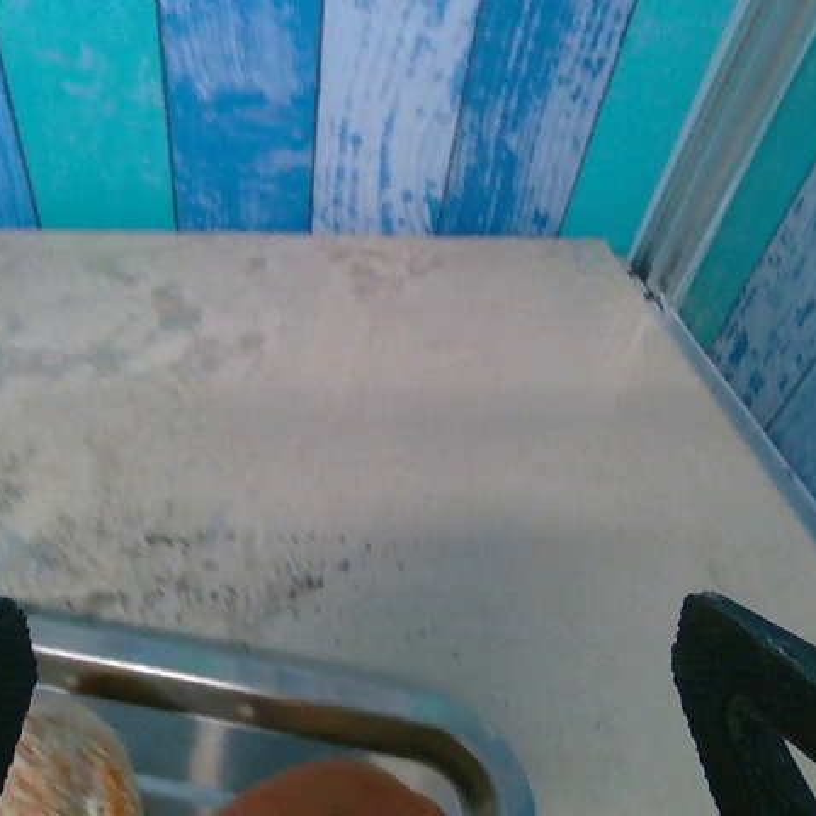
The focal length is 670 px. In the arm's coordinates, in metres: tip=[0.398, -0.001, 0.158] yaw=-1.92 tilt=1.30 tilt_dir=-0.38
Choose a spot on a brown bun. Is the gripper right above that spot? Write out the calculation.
Brown bun: at (334, 791)
Spot straight below the gripper: below the picture
Offset right in the picture ≈ 0.006 m
Offset up in the picture ≈ 0.013 m
Picture right, in the arm's axes = (cos(yaw), sin(yaw)) = (cos(-1.92), sin(-1.92)) = (-0.342, -0.940)
Picture up, in the arm's axes = (-sin(yaw), cos(yaw)) = (0.940, -0.342)
Move = offset right * picture right + offset up * picture up = 0.006 * (-0.342, -0.940) + 0.013 * (0.940, -0.342) = (0.010, -0.010) m
Target = tip + move = (0.398, -0.001) + (0.010, -0.010) = (0.408, -0.011) m
Length of the move = sqrt(0.010^2 + (-0.010)^2) = 0.014 m
Lined up (within 0.02 m)? 0.014 < 0.02, so yes
